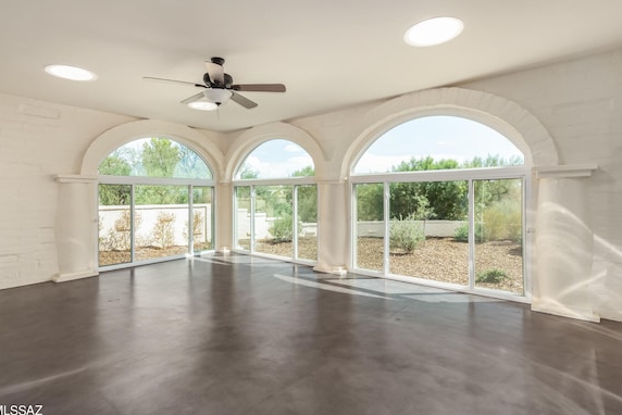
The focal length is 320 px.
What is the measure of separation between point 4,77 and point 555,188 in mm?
7387

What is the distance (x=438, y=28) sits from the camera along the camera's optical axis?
3.18 metres

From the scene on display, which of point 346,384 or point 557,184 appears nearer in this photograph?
point 346,384

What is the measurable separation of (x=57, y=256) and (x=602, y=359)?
7610mm

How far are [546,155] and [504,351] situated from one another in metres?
2.54

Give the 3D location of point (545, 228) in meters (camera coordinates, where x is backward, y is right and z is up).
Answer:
(-4.17, 2.95, -0.26)

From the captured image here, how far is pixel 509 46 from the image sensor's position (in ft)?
11.8

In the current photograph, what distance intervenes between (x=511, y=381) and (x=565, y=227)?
7.63ft

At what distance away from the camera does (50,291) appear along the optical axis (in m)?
4.90

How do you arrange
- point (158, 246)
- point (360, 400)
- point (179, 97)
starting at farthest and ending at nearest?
1. point (158, 246)
2. point (179, 97)
3. point (360, 400)

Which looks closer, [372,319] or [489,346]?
[489,346]

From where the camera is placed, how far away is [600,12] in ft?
9.75

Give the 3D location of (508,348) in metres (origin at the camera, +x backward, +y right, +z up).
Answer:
(-3.27, 1.93, -1.38)

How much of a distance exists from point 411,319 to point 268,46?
360 centimetres

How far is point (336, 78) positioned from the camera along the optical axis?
4499 mm

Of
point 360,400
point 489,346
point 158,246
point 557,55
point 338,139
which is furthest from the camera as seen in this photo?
point 158,246

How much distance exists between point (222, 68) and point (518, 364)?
418cm

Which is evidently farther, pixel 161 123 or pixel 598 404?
pixel 161 123

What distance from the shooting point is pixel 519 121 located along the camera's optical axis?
14.3ft

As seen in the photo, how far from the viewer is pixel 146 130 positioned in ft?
21.3

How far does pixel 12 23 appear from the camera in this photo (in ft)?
9.28

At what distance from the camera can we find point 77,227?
559cm

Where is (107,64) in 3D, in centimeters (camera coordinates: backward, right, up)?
(-379, -253, 177)
